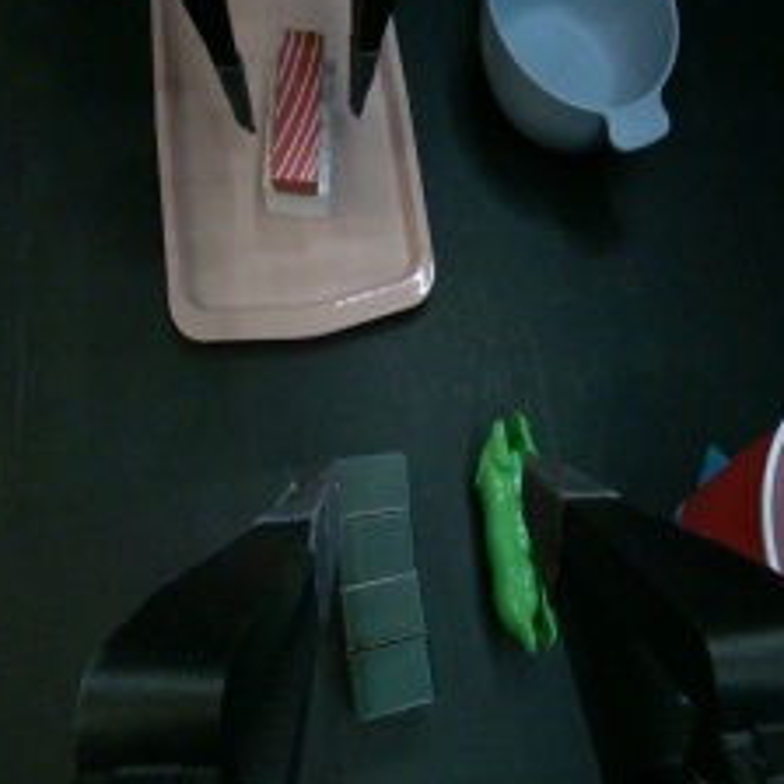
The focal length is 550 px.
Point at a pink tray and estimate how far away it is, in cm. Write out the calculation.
Location: (236, 271)
Edges: (163, 163), (410, 147)
Size in the image = sqrt((410 - 163)^2 + (163 - 147)^2) = 248 px
True size ≈ 14.9 cm
Depth = focal length * true size / size in the image = 550 * 14.9 / 248 = 33.0 cm
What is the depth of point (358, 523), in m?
0.269
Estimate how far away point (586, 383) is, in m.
0.337
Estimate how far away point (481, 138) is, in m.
0.369
